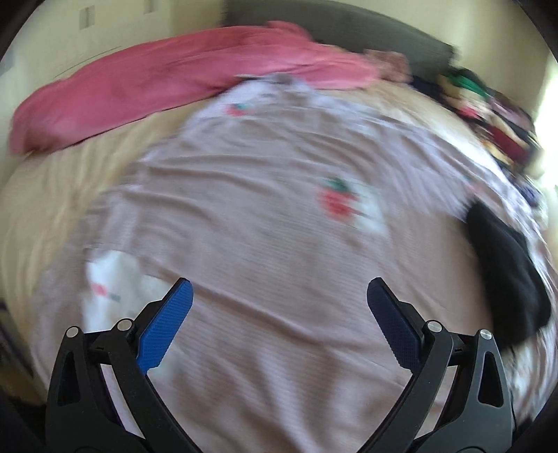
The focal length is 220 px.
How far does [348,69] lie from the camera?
0.696 metres

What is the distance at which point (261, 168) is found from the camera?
280 mm

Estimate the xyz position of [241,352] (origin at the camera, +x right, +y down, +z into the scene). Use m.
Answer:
(-0.029, 0.100, 0.141)

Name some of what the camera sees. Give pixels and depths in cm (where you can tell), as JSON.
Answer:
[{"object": "pale pink strawberry-print sheet", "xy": [265, 244], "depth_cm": 21.1}, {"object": "small black garment", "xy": [506, 275]}, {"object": "pink blanket", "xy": [157, 94], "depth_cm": 44.0}]

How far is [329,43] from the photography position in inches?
51.53

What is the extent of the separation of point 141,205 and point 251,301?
177mm

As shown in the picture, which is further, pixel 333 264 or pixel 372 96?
pixel 372 96

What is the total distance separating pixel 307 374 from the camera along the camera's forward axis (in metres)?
0.132

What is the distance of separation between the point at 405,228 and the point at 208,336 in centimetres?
25.3

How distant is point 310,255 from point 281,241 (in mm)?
32

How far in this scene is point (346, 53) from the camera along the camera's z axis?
0.773 m

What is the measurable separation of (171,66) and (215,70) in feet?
0.515

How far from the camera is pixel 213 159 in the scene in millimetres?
284

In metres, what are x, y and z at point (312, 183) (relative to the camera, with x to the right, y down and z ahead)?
(0.043, -0.050, 0.270)

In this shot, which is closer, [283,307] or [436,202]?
[283,307]

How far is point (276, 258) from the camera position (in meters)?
0.202

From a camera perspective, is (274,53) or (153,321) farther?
(274,53)

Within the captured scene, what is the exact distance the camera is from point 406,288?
192 millimetres
